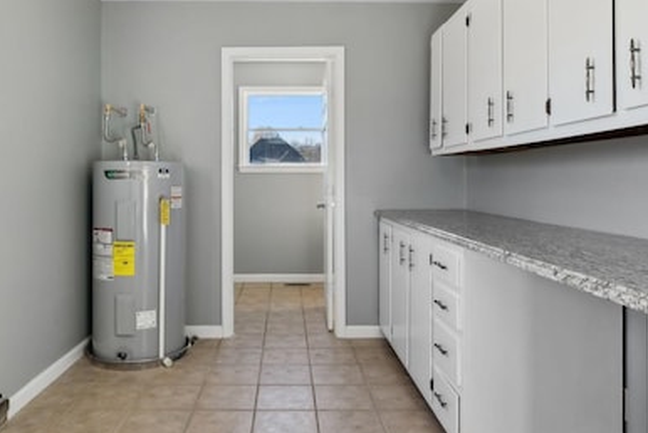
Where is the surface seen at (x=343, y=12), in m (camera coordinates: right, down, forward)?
(0.13, -1.53, 3.43)

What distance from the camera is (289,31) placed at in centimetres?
340

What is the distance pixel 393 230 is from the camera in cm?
303

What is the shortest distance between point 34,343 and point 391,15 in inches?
125

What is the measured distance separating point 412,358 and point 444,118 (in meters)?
1.54

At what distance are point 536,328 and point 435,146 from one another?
1.70m

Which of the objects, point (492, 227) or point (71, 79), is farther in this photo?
point (71, 79)

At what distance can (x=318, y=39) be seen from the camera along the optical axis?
11.2ft

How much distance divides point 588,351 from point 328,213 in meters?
2.07

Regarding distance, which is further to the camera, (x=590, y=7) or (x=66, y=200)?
(x=66, y=200)

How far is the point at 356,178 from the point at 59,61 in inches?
83.8

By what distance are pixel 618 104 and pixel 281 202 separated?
405 centimetres

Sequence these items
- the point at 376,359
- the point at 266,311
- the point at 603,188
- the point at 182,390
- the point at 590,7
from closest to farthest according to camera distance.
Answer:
the point at 590,7, the point at 603,188, the point at 182,390, the point at 376,359, the point at 266,311

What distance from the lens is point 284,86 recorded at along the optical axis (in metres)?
5.22

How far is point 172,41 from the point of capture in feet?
10.9

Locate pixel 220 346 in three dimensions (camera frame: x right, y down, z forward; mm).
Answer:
(-743, 916, 3313)

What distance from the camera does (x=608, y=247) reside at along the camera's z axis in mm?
1679

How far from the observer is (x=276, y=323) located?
3.90 m

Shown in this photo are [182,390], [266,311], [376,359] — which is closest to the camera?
[182,390]

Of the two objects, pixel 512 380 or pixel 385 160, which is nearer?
pixel 512 380

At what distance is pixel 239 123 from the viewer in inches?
206

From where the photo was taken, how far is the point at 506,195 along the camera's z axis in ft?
9.90

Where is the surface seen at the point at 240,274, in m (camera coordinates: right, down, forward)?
(-0.97, 0.66, 5.35)
